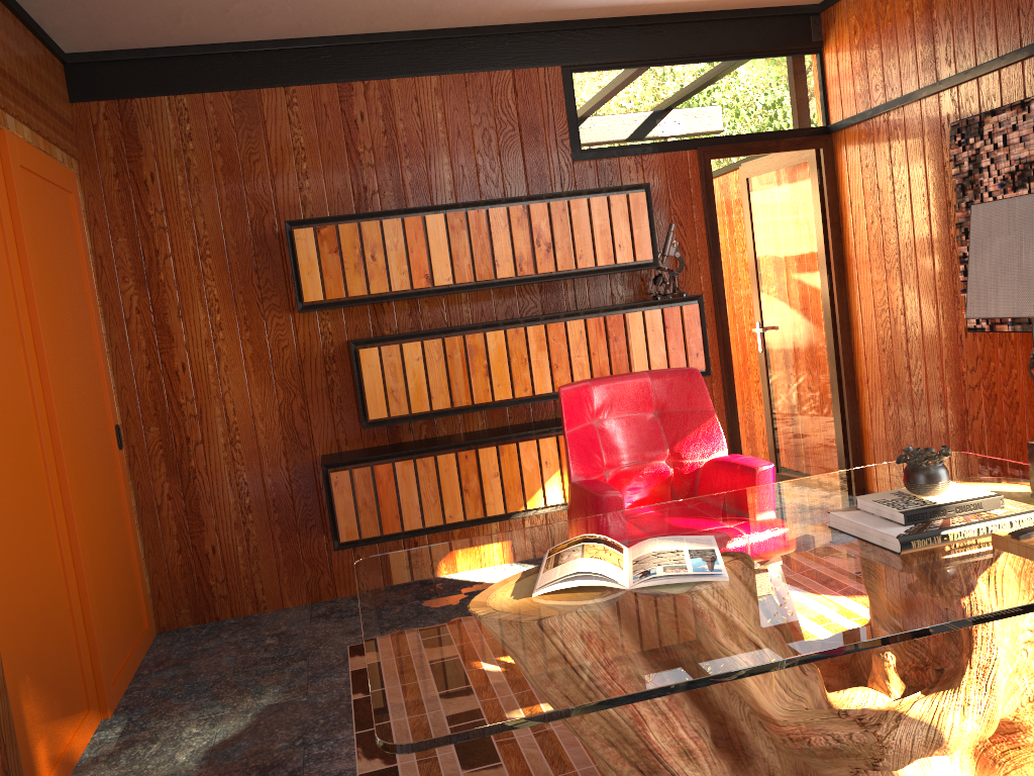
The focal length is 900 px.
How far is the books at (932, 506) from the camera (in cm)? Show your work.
Edges: (870, 513), (993, 492)
Actual size ~ 29.3 cm
Size in pixels = sqrt((993 - 870)**2 + (513 - 492)**2) = 125 px
Distance = focal length * actual size / size in pixels = 900 * 29.3 / 125 = 211.0 cm
